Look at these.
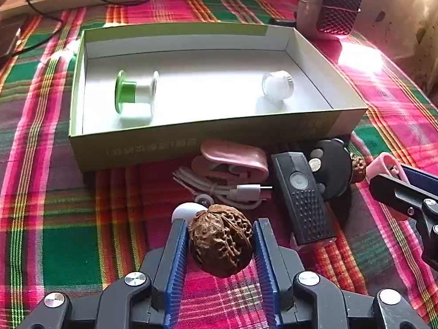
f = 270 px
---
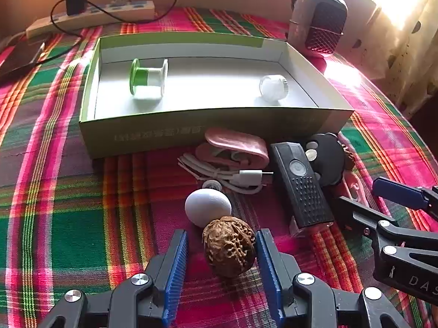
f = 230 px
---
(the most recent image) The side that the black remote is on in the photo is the right.
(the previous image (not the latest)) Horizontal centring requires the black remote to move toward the left.
